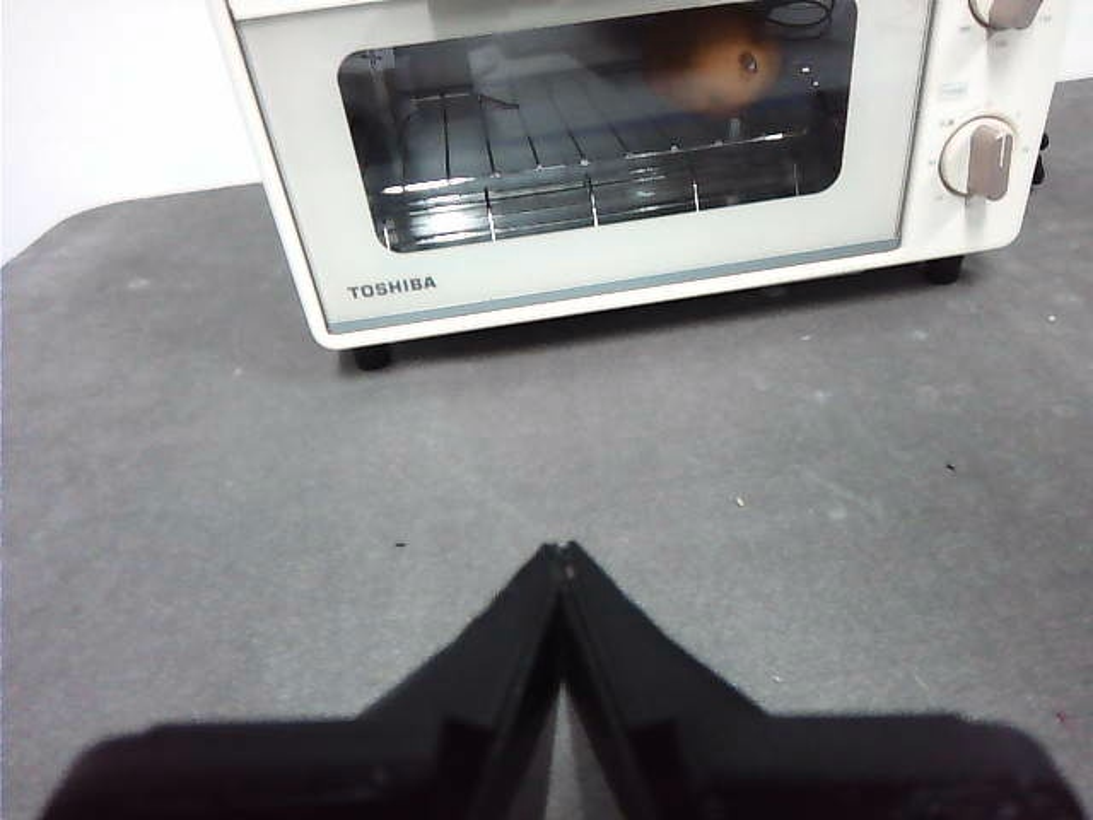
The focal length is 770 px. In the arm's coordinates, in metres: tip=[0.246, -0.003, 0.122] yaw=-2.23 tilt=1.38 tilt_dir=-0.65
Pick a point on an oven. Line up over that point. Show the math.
Oven: pixel (615, 291)
Where the gripper would land: below the image
Gap right in the image ≈ 0.022 m
Gap up in the image ≈ 0.267 m
Image right, in the arm's axes = (cos(yaw), sin(yaw)) = (cos(-2.23), sin(-2.23)) = (-0.612, -0.790)
Image up, in the arm's axes = (-sin(yaw), cos(yaw)) = (0.790, -0.612)
Move = gap right × image right + gap up × image up = 0.022 × (-0.612, -0.790) + 0.267 × (0.790, -0.612) = (0.197, -0.181) m
New position = tip + move = (0.246, -0.003) + (0.197, -0.181) = (0.443, -0.184) m
Length of the move = √(0.197² + (-0.181)²) = 0.268 m
Lined up already (within 0.02 m)? 0.268 ≥ 0.02, so no
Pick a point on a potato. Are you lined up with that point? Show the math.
Potato: pixel (716, 58)
Where the gripper would land: below the image
Gap right in the image ≈ 0.072 m
Gap up in the image ≈ 0.279 m
Image right, in the arm's axes = (cos(yaw), sin(yaw)) = (cos(-2.23), sin(-2.23)) = (-0.612, -0.790)
Image up, in the arm's axes = (-sin(yaw), cos(yaw)) = (0.790, -0.612)
Move = gap right × image right + gap up × image up = 0.072 × (-0.612, -0.790) + 0.279 × (0.790, -0.612) = (0.176, -0.228) m
New position = tip + move = (0.246, -0.003) + (0.176, -0.228) = (0.422, -0.231) m
Length of the move = √(0.176² + (-0.228)²) = 0.288 m
Lined up (within 0.02 m)? 0.288 ≥ 0.02, so no
